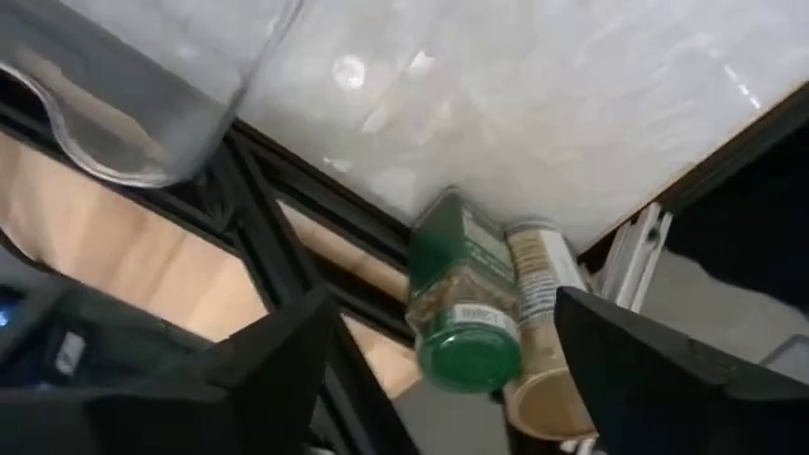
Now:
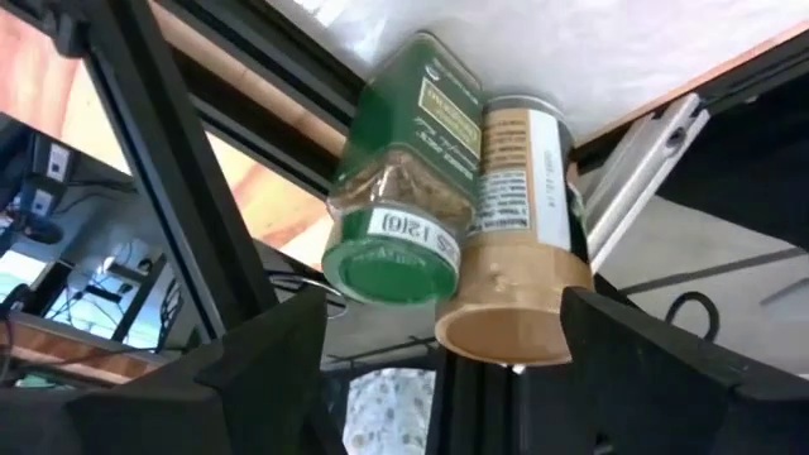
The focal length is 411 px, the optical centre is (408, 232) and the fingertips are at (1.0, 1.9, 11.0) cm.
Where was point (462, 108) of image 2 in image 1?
[491, 234]
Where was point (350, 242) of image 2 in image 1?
[437, 334]
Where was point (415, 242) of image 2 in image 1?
[489, 324]
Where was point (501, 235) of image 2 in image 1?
[545, 319]
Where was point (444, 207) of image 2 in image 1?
[498, 304]
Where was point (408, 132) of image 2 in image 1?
[463, 252]
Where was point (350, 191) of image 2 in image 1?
[425, 302]
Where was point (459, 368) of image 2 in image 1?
[529, 453]
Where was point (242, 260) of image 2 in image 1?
[364, 375]
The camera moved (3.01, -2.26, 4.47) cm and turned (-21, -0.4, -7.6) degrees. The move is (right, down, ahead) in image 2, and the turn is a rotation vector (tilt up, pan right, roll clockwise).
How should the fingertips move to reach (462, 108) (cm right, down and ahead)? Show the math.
Match in image 1: (491, 234)
Lens distortion: small
Without the rotation = (491, 234) rotated by (21, 0.4, 7.6) degrees = (509, 89)
Shift in x = 509 - 462 = 47 px
Pixels from centre = 509 - 408 = 101 px
Depth = (focal length * move right - pixels from centre * move ahead) / shift = (411 * 3.01 - 101 * 4.47) / 47 = (1237.11 - 451.47) / 47 = 785.64 / 47 = 16.7 cm
Right of the camera = (x - centre x) * depth / focal length = (462 - 408) * 16.7 / 411 = 2.2 cm
Down from the camera = (y - centre y) * depth / focal length = (108 - 232) * 16.7 / 411 = -5.0 cm
From the fingertips = (right, down, depth) - fingertips = (2.2, -5.0, 16.7) - (1.0, 1.9, 11.0) = (1.2, -6.9, 5.7) cm
Between the fingers? no
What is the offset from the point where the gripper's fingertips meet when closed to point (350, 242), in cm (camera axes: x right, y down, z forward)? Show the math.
Match in image 1: (437, 334)
Lens distortion: small
Without the rotation = (437, 334) rotated by (21, 0.4, 7.6) degrees = (436, 185)
Shift in x = 436 - 350 = 86 px
Pixels from centre = 436 - 408 = 28 px
Depth = (focal length * move right - pixels from centre * move ahead) / shift = (411 * 3.01 - 28 * 4.47) / 86 = (1237.11 - 125.16) / 86 = 1111.95 / 86 = 12.9 cm
Right of the camera = (x - centre x) * depth / focal length = (350 - 408) * 12.9 / 411 = -1.8 cm
Down from the camera = (y - centre y) * depth / focal length = (242 - 232) * 12.9 / 411 = 0.3 cm
From the fingertips = (right, down, depth) - fingertips = (-1.8, 0.3, 12.9) - (1.0, 1.9, 11.0) = (-2.8, -1.6, 1.9) cm
Between the fingers? no
